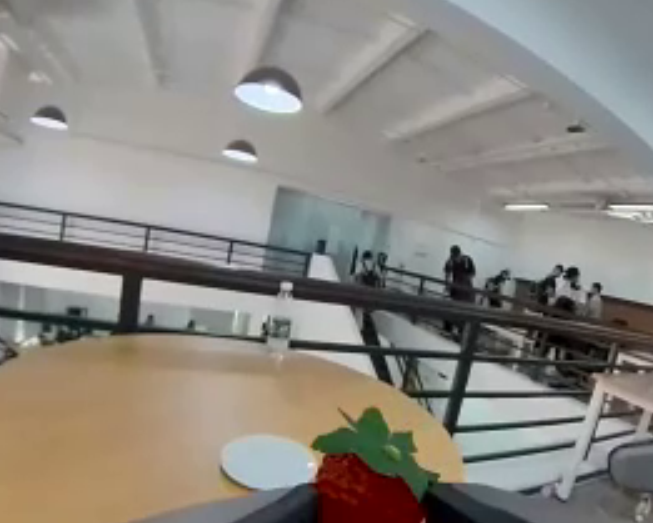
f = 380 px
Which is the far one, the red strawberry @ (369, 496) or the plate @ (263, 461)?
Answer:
Of the red strawberry @ (369, 496) and the plate @ (263, 461), the one sitting further away is the plate.
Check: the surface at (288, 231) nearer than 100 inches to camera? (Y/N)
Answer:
N.
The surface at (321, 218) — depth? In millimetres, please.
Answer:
Looking through the camera, the surface at (321, 218) is about 7293 millimetres away.
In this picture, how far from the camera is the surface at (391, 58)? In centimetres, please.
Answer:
The estimated depth of the surface at (391, 58) from the camera is 457.0 centimetres.
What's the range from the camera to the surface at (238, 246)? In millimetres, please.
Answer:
Looking through the camera, the surface at (238, 246) is about 6804 millimetres away.
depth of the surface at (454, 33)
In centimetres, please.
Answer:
The surface at (454, 33) has a depth from the camera of 152.4 centimetres.
